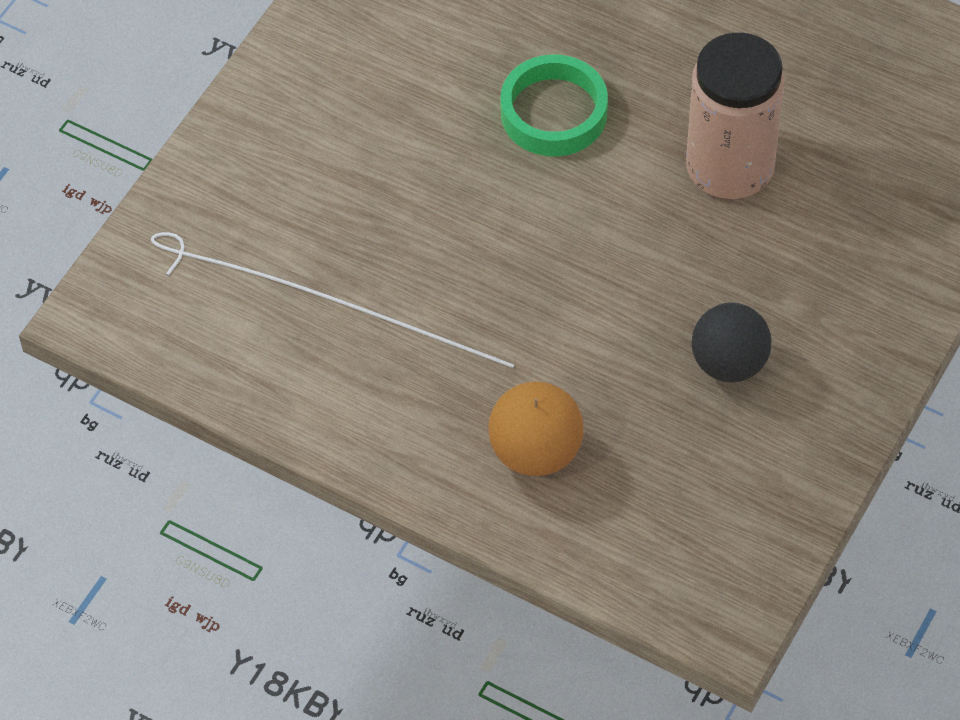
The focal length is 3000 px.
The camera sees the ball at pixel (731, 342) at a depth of 2.47 m.
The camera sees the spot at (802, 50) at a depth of 2.70 m.
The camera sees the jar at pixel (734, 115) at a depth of 2.51 m.
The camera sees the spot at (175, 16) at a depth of 3.61 m.
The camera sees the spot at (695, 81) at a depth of 2.53 m.
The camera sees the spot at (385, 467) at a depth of 2.48 m.
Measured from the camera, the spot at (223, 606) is 3.19 m away.
